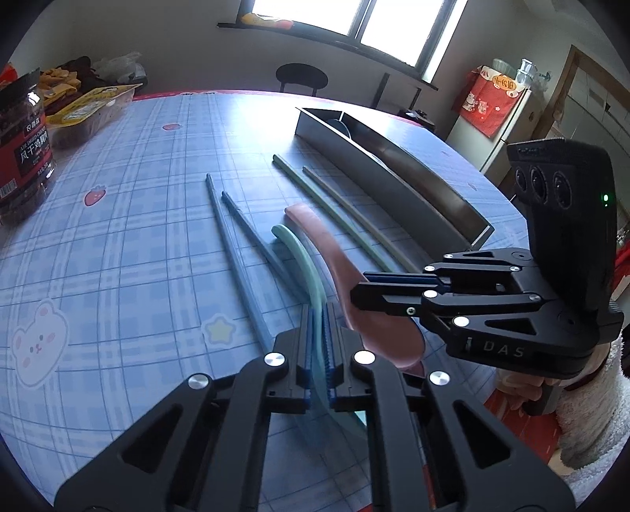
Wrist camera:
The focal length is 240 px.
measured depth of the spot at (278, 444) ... 8.9 cm
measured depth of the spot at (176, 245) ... 14.6 cm
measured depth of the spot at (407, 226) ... 22.7 cm
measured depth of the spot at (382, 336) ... 14.2 cm
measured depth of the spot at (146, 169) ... 18.6 cm
